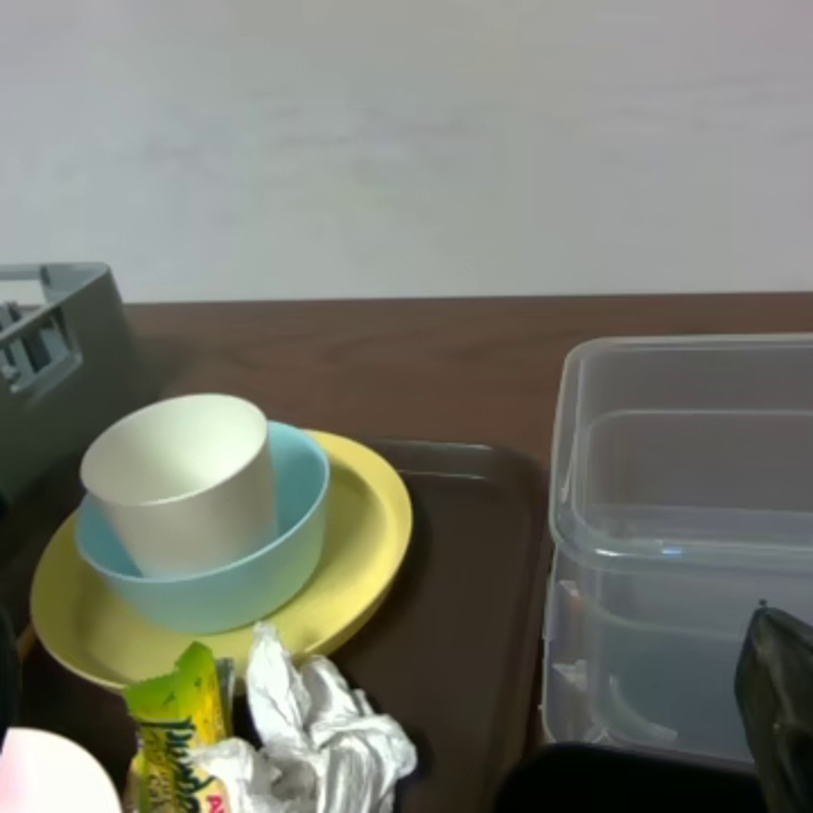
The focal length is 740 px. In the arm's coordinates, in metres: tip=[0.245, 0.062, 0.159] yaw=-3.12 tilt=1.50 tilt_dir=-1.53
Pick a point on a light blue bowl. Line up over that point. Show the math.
Light blue bowl: pixel (292, 543)
Spot straight below the gripper: below the image
Gap right in the image ≈ -0.055 m
Gap up in the image ≈ 0.175 m
Image right, in the arm's axes = (cos(yaw), sin(yaw)) = (cos(-3.12), sin(-3.12)) = (-1.000, -0.022)
Image up, in the arm's axes = (-sin(yaw), cos(yaw)) = (0.022, -1.000)
Move = gap right × image right + gap up × image up = -0.055 × (-1.000, -0.022) + 0.175 × (0.022, -1.000) = (0.059, -0.174) m
New position = tip + move = (0.245, 0.062) + (0.059, -0.174) = (0.304, -0.112) m
Length of the move = √(0.059² + (-0.174)²) = 0.184 m
Lined up before the move (within 0.02 m)? 0.184 ≥ 0.02, so no
